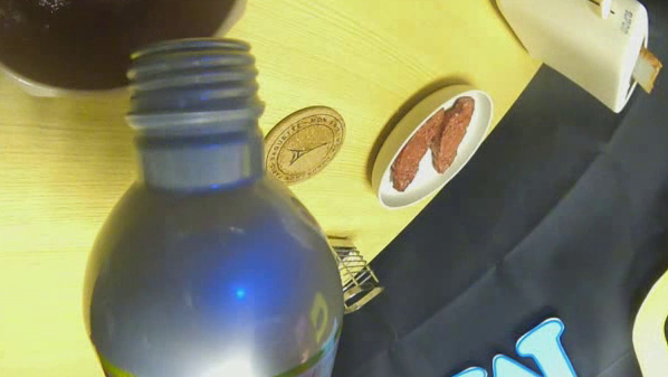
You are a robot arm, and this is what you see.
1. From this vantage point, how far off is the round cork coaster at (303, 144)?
About 35.6 centimeters.
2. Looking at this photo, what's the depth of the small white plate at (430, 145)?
The small white plate at (430, 145) sits about 48.1 centimeters away.
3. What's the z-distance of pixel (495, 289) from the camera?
64.9 centimeters or so.
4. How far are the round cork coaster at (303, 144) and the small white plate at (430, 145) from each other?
20.5 centimeters
